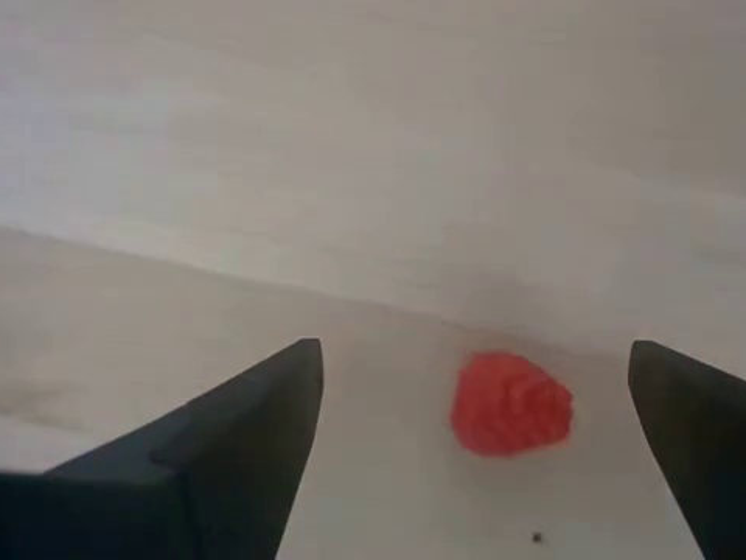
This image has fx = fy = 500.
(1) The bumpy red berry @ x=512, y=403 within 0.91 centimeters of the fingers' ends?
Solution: No
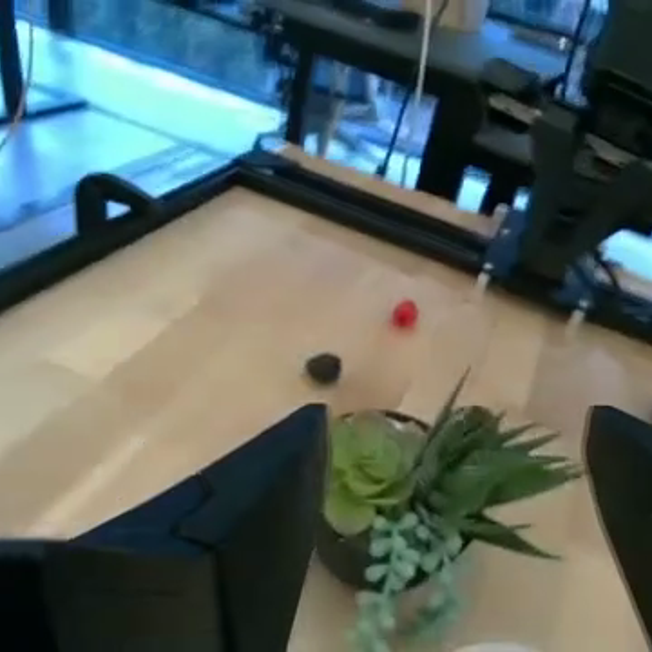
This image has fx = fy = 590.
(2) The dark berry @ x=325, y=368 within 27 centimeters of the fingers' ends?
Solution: No
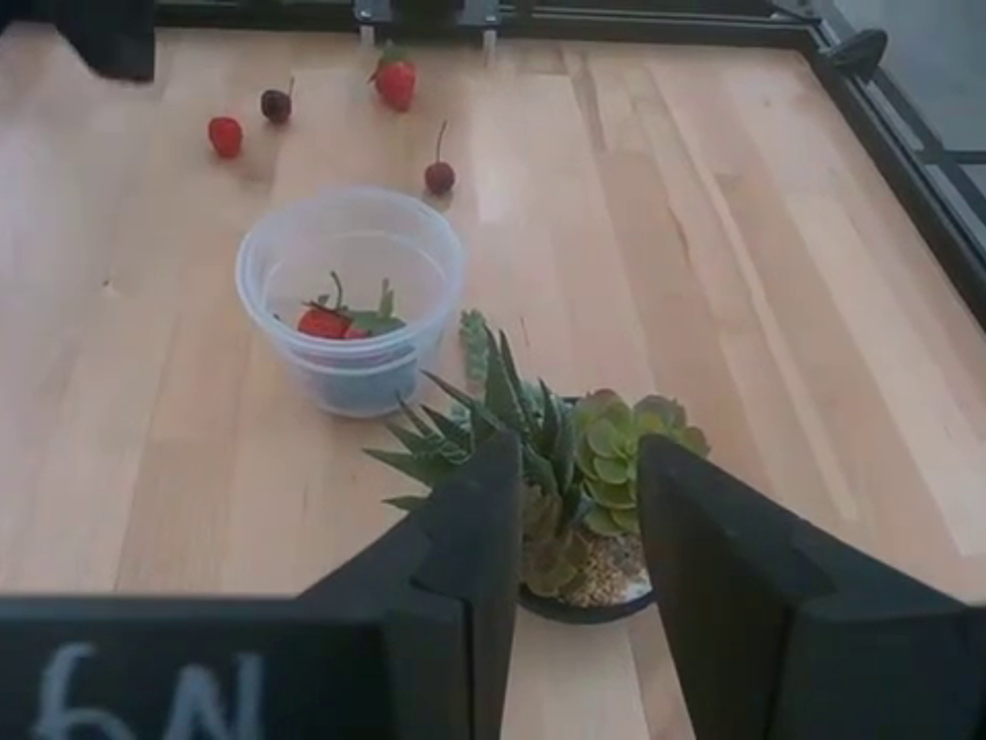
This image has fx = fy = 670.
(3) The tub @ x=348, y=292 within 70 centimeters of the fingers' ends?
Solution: Yes
